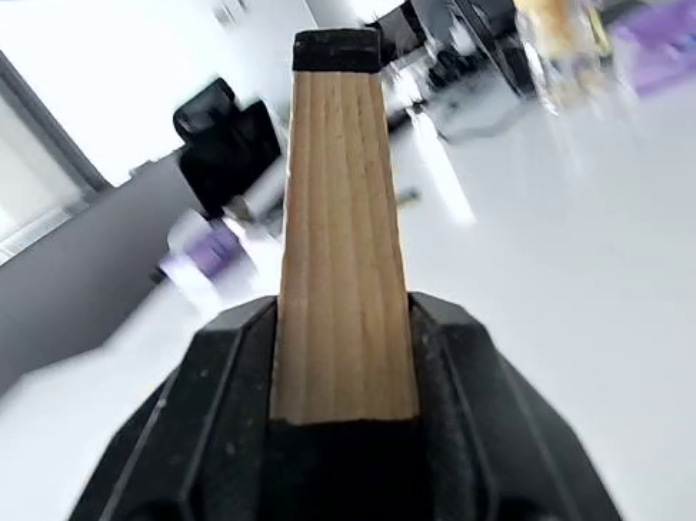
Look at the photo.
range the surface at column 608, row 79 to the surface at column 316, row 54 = 558 millimeters
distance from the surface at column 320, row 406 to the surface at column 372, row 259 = 35 millimeters
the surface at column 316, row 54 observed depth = 136 millimeters
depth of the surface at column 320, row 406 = 84 millimeters
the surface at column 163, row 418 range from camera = 60 millimeters
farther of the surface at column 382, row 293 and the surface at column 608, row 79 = the surface at column 608, row 79
